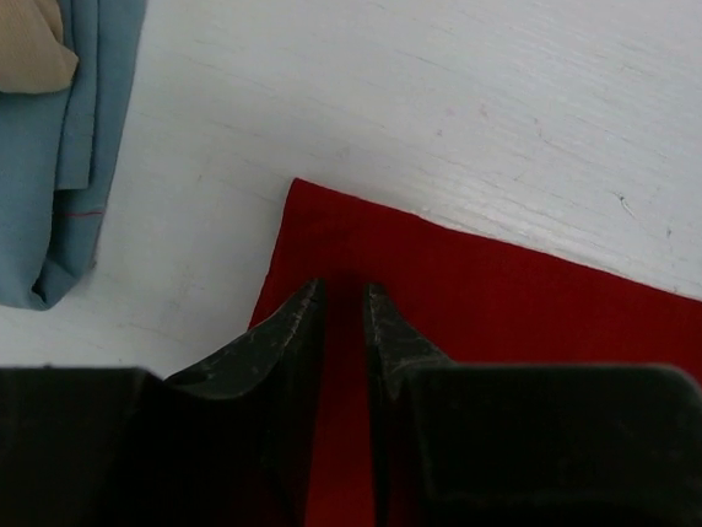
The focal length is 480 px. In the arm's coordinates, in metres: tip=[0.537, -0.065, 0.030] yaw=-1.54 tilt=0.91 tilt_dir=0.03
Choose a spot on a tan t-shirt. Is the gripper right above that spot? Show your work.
Tan t-shirt: at (21, 54)
Spot straight below the gripper: (344, 289)
Offset right in the image ≈ -0.079 m
Offset up in the image ≈ 0.061 m
Image right, in the arm's axes = (cos(yaw), sin(yaw)) = (cos(-1.54), sin(-1.54)) = (0.031, -1.000)
Image up, in the arm's axes = (-sin(yaw), cos(yaw)) = (1.000, 0.031)
Move = offset right × image right + offset up × image up = -0.079 × (0.031, -1.000) + 0.061 × (1.000, 0.031) = (0.059, 0.081) m
Goal = tip + move = (0.537, -0.065) + (0.059, 0.081) = (0.596, 0.016) m
Length of the move = √(0.059² + 0.081²) = 0.100 m
Lined up (within 0.02 m)? 0.100 ≥ 0.02, so no
